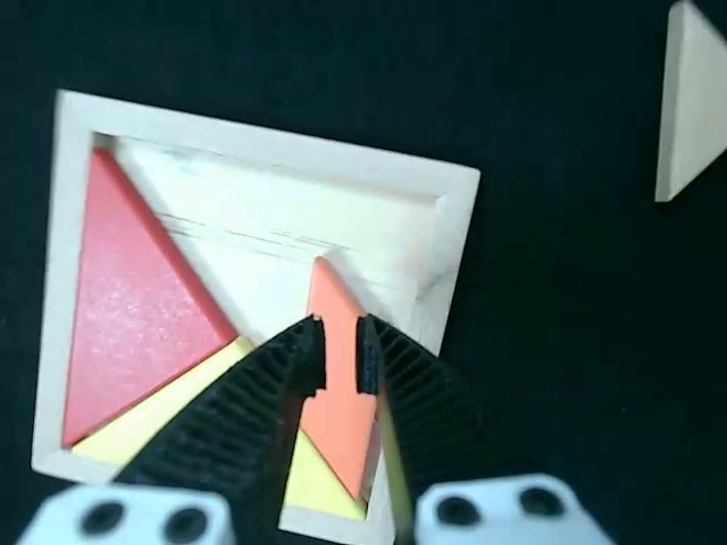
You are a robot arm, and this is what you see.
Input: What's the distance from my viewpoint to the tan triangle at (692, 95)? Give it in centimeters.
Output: 13.3 cm
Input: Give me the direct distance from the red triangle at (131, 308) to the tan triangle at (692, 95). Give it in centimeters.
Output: 17.1 cm
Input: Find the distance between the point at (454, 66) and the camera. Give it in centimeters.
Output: 14.3 cm
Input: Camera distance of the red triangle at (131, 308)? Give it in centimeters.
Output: 16.1 cm
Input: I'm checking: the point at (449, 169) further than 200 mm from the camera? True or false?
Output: false
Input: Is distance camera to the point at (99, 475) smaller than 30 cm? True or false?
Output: true
